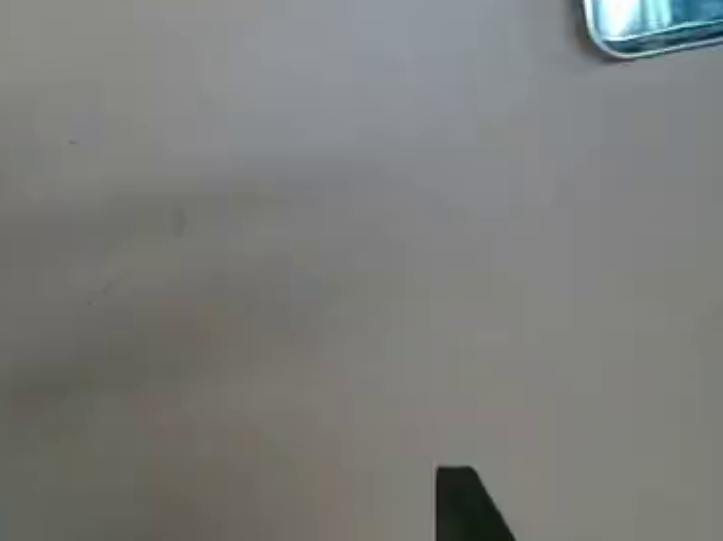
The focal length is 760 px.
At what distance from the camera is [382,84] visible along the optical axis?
1.736ft

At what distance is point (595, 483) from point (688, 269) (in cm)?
17.4

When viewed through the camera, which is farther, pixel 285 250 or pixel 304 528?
pixel 304 528

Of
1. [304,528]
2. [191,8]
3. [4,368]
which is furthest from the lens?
[304,528]

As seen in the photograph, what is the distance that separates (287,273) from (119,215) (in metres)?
0.130

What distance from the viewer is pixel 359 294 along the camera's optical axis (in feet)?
1.836

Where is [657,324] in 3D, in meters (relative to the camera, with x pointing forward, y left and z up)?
(0.583, -0.212, -0.037)

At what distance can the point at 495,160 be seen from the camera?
547 millimetres

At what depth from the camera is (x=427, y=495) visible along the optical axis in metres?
0.597

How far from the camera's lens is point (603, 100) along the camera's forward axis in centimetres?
54.5

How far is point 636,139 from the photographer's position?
55.2 centimetres

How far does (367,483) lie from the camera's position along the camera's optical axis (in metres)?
0.591

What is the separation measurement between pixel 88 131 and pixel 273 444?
0.890 feet

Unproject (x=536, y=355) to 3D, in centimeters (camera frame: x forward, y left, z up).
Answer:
(58.0, -12.6, -6.1)

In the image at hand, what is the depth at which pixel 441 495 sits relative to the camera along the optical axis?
15.5 centimetres

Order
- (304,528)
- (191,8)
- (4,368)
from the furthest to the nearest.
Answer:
(304,528)
(4,368)
(191,8)

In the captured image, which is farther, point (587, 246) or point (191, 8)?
point (587, 246)

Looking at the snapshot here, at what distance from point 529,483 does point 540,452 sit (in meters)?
0.026

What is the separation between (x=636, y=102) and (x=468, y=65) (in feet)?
0.393

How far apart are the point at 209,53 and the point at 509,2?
0.211m

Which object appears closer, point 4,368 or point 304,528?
point 4,368

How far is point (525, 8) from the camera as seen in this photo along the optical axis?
0.527m

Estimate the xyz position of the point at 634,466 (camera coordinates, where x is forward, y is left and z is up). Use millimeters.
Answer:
(605, -200, -144)
